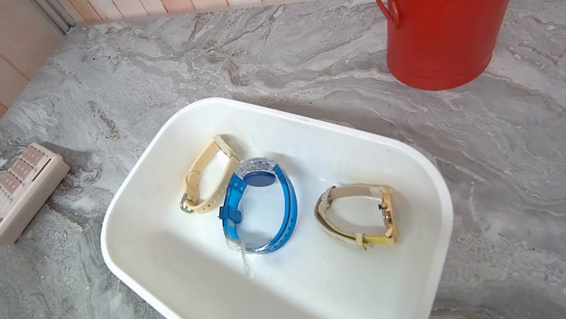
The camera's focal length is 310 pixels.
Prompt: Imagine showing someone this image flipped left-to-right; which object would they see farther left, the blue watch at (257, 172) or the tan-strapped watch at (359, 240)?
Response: the tan-strapped watch

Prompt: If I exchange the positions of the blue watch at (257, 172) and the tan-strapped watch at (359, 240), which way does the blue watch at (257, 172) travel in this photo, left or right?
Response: right

